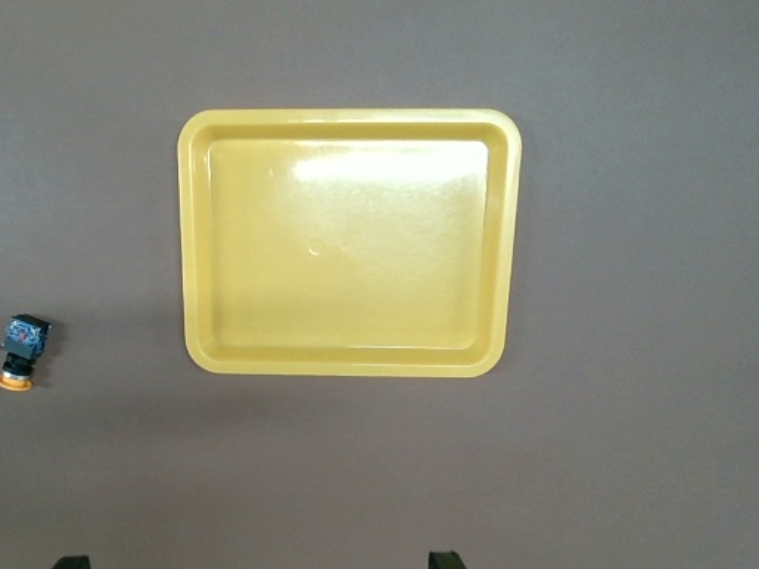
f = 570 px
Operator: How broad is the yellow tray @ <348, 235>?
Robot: Around 0.328 metres
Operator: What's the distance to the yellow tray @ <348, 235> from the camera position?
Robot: Around 0.594 metres
